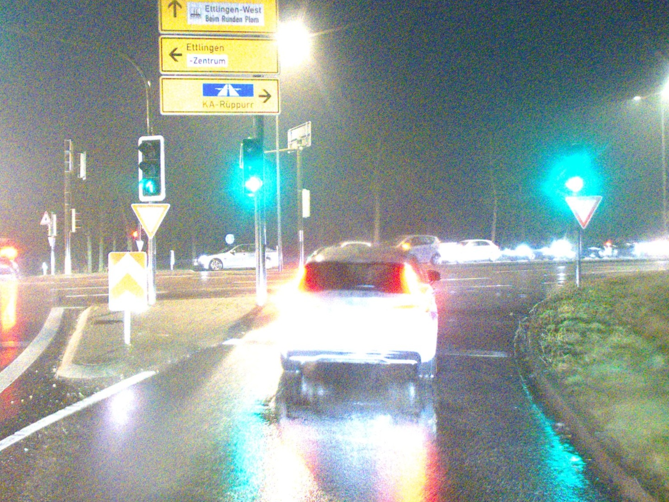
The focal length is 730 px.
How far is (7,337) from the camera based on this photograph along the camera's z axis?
11.8 meters

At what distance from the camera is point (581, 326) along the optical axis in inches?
440

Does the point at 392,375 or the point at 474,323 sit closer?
the point at 392,375

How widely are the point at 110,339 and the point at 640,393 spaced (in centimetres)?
687

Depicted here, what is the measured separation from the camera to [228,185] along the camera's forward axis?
6160 cm

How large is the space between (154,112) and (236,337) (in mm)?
5784

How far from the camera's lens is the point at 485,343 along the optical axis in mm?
11148

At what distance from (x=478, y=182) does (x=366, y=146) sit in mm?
9556

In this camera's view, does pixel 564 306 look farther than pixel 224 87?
No

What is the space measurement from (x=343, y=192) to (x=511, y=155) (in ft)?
75.5

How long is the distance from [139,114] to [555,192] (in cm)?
989

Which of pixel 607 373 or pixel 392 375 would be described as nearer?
pixel 607 373

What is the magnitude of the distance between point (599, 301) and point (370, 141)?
125 feet

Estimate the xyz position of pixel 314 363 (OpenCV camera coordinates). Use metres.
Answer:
(-0.20, 1.12, 7.71)

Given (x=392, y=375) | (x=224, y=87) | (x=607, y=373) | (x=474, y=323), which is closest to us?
(x=607, y=373)

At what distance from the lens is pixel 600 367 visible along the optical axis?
25.9ft

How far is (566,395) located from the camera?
7053 millimetres

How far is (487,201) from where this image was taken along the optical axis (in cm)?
5610

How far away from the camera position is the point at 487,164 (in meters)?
58.3

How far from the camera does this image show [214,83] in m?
15.2

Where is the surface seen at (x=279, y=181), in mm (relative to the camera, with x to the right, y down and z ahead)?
(-2337, -2818, 31398)

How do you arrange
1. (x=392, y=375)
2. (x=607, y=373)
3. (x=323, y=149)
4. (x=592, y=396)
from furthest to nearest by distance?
1. (x=323, y=149)
2. (x=392, y=375)
3. (x=607, y=373)
4. (x=592, y=396)

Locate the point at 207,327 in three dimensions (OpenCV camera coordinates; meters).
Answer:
(-2.10, 1.20, 12.13)
